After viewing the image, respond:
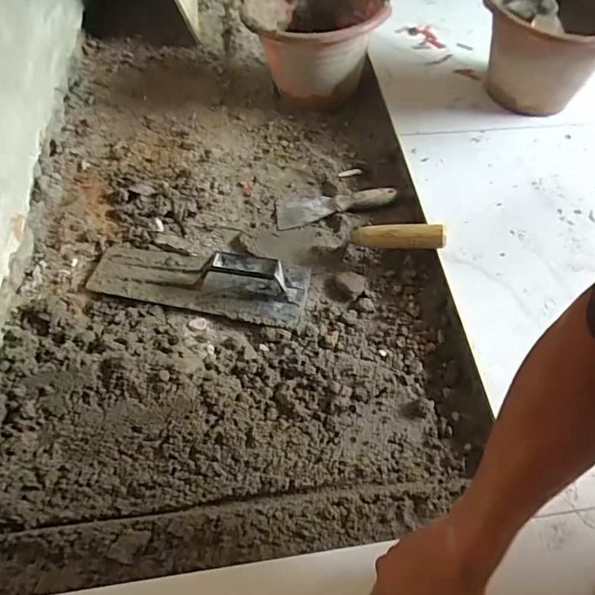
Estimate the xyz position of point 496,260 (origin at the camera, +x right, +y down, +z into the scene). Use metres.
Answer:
(0.288, -0.053, 0.660)

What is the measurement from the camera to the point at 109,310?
26.22 inches

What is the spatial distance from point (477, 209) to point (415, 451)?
38.5 centimetres

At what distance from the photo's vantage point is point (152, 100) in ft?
3.185

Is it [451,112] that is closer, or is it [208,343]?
[208,343]

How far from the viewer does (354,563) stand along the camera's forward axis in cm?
44.4

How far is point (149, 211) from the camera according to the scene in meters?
0.769

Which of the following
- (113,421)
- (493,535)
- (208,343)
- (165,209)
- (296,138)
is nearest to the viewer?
(493,535)

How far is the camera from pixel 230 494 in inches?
19.91

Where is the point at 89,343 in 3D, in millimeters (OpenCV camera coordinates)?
(-261, 58, 609)

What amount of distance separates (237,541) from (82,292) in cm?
40.7

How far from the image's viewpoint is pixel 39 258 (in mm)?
731

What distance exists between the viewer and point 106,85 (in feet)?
3.209

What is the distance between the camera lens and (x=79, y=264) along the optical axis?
717 mm

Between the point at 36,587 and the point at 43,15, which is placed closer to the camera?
the point at 36,587

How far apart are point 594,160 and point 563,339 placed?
2.040 feet

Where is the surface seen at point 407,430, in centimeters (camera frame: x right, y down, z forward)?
(13.2, 15.9, 55.5)

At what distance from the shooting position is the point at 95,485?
1.702ft

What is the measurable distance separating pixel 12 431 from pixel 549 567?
0.583 metres

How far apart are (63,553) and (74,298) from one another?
1.099ft

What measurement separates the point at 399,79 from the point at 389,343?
61.6 centimetres

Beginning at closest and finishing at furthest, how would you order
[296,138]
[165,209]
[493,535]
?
[493,535], [165,209], [296,138]

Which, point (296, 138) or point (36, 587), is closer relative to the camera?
point (36, 587)
